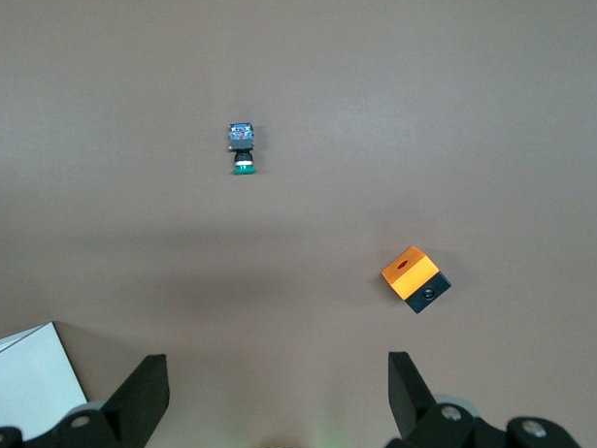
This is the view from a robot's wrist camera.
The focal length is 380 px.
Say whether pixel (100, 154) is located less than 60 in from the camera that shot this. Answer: yes
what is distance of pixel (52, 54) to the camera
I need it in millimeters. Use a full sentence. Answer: In camera coordinates, pixel (52, 54) has a depth of 602 mm.
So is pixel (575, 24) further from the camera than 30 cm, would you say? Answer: yes
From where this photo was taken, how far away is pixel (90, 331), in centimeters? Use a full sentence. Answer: The depth of pixel (90, 331) is 67.2 cm.
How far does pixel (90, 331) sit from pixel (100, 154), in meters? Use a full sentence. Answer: The segment joining pixel (100, 154) and pixel (90, 331) has a length of 0.314 m.
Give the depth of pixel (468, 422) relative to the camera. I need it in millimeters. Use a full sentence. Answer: From where the picture was taken, pixel (468, 422) is about 99 mm away.
